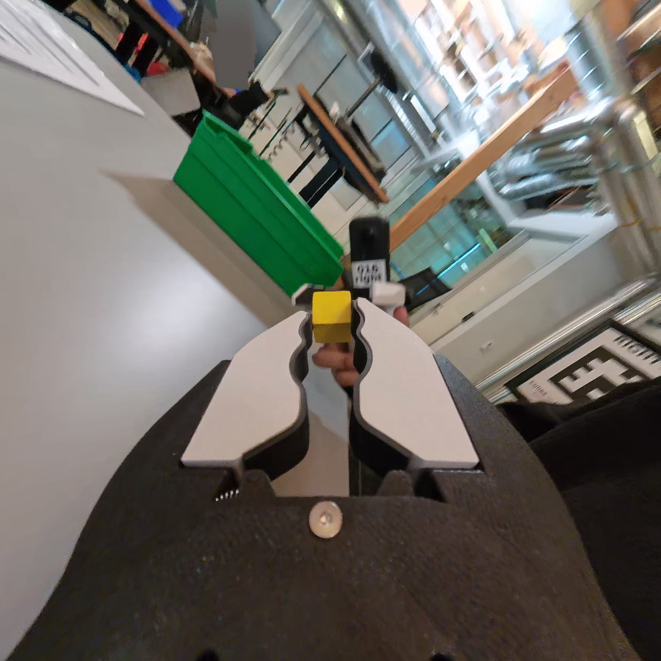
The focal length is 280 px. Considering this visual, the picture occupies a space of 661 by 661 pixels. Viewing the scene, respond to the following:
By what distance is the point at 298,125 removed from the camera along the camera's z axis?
169.7cm

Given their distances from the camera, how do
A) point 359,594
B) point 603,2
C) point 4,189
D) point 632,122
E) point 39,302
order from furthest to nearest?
1. point 603,2
2. point 632,122
3. point 4,189
4. point 39,302
5. point 359,594

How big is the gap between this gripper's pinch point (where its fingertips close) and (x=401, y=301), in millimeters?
97

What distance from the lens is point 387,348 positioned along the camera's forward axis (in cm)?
9.7

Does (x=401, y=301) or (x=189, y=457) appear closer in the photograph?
(x=189, y=457)

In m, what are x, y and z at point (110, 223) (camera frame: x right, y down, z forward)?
(-0.198, -0.096, 0.249)

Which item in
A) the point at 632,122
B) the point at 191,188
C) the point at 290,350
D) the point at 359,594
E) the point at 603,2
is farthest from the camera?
the point at 603,2

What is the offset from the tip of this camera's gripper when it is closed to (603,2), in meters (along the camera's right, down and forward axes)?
(1.970, -2.356, 1.855)

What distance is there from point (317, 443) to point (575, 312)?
3595 millimetres

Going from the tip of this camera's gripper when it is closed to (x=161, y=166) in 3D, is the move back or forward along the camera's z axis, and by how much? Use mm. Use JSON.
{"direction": "forward", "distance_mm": 271}

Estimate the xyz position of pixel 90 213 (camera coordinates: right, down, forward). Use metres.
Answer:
(-0.206, -0.100, 0.238)

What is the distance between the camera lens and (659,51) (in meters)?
2.017

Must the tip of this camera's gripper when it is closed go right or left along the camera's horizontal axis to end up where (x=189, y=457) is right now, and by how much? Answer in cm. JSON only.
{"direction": "left", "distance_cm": 3.2}

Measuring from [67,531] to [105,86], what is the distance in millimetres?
621

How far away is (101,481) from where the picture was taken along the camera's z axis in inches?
5.16

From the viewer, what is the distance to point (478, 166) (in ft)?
8.397

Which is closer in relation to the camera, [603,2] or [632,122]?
[632,122]

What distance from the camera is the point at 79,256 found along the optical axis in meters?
0.201

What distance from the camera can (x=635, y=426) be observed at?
26.9 centimetres

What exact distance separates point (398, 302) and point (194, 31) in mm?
4487

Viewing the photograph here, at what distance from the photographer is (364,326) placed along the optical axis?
109 mm

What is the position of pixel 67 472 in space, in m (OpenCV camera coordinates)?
(-0.118, 0.064, 0.124)

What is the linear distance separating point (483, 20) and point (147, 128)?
13.483 feet

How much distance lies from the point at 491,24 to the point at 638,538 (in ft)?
14.180

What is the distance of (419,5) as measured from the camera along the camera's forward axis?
3.386 metres

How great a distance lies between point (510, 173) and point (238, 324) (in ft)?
14.272

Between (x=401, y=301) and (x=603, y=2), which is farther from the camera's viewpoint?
(x=603, y=2)
